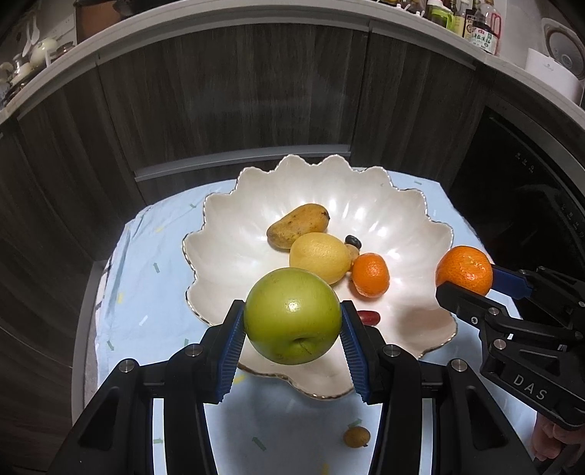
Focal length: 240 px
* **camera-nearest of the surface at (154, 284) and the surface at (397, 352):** surface at (397, 352)
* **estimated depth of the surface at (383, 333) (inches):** 8.4
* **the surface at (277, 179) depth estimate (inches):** 11.7
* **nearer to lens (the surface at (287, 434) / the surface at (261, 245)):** surface at (287, 434)
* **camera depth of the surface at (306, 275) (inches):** 4.2
